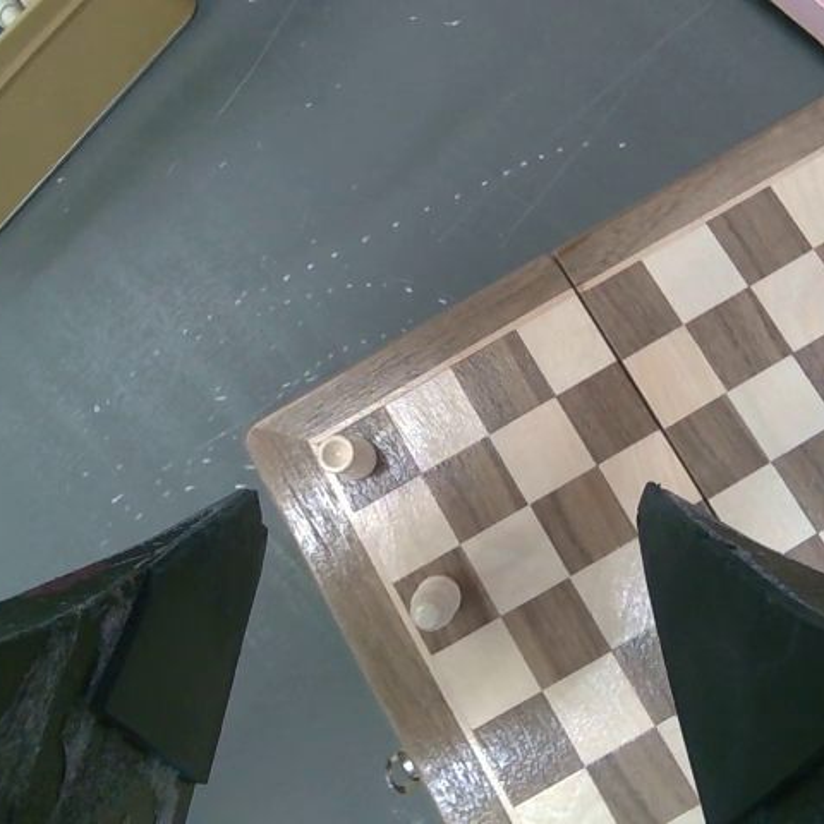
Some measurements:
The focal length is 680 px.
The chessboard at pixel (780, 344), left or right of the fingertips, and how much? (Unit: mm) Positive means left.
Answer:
-123
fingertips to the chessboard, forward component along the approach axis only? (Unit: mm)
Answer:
106
